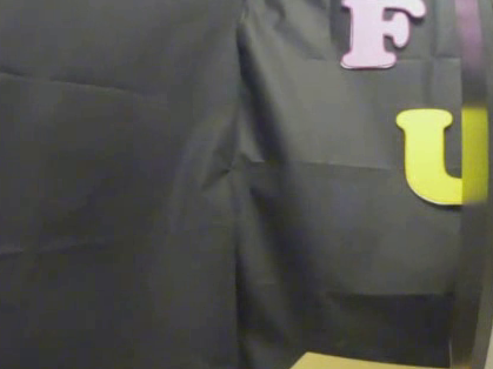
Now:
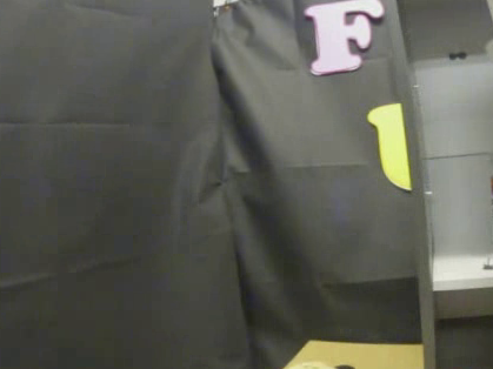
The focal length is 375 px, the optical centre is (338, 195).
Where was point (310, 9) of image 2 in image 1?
[347, 0]
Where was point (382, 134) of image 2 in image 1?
[410, 139]
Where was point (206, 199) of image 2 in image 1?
[211, 186]
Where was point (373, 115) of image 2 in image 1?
[402, 118]
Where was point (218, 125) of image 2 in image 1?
[234, 108]
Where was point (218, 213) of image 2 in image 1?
[222, 203]
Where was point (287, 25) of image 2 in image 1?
[321, 13]
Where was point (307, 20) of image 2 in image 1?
[344, 11]
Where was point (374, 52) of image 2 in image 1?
[411, 52]
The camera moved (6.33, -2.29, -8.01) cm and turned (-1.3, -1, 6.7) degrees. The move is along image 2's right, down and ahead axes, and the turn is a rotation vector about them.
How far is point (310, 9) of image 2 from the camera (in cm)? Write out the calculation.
Match in image 1: (347, 0)
Lens distortion: too large to triangulate
Depth ≈ 119.4 cm
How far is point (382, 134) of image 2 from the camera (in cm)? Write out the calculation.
Match in image 1: (410, 139)
Lens distortion: too large to triangulate
Depth ≈ 110.1 cm
